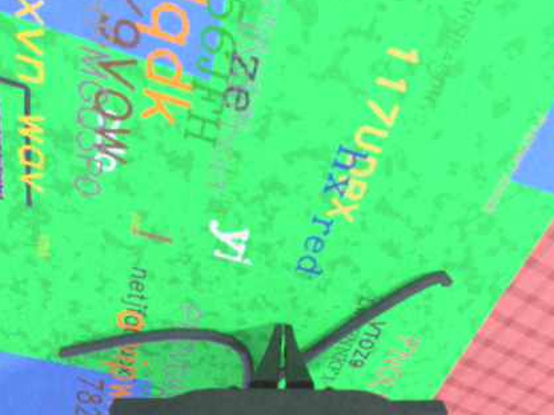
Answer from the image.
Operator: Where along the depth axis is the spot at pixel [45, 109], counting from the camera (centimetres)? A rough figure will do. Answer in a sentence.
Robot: From the lens, the spot at pixel [45, 109] is about 13 cm away.
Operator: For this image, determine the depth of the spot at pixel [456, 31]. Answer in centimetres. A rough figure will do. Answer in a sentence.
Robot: The camera is separated from the spot at pixel [456, 31] by 11 cm.
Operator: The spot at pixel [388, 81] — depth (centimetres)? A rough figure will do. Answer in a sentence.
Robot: Looking through the camera, the spot at pixel [388, 81] is about 12 cm away.
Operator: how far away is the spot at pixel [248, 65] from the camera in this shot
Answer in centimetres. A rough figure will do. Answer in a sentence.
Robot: Along the camera's viewing axis, the spot at pixel [248, 65] is 12 cm out.
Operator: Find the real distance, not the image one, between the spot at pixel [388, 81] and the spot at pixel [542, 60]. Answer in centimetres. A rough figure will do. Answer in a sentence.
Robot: A string stretched from the spot at pixel [388, 81] to the spot at pixel [542, 60] would measure 6 cm.
